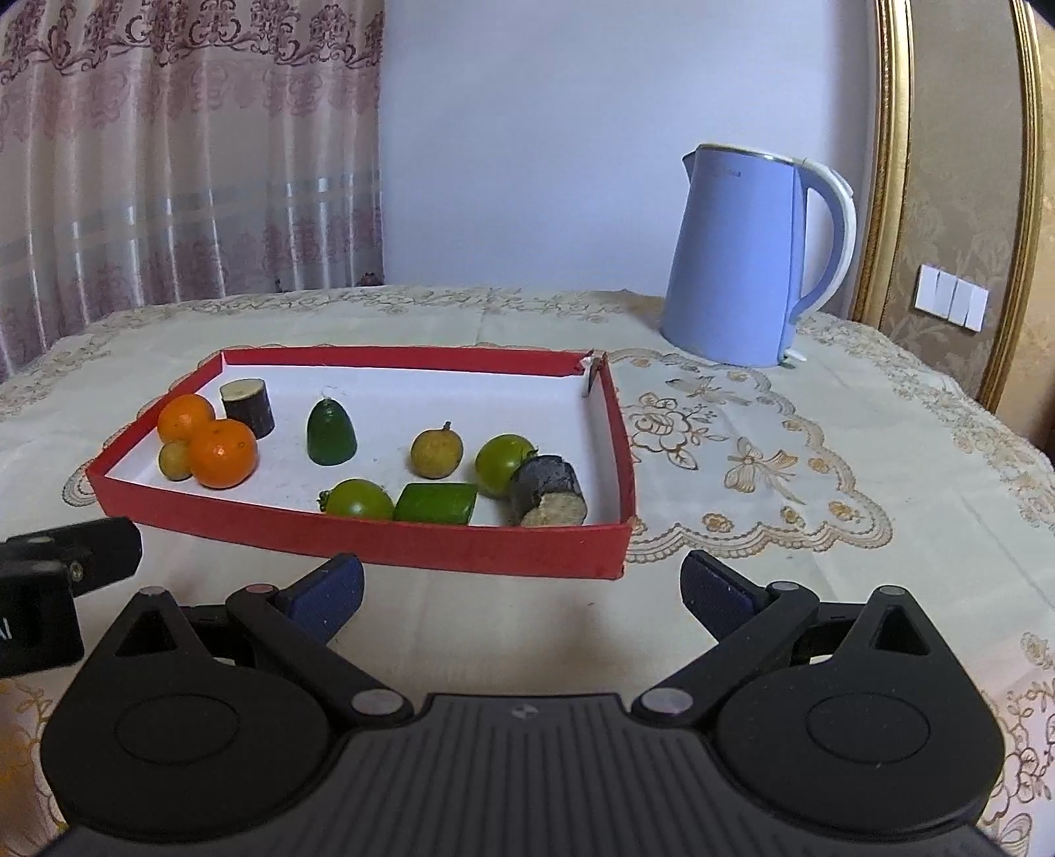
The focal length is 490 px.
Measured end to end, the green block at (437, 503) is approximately 1.4 in.
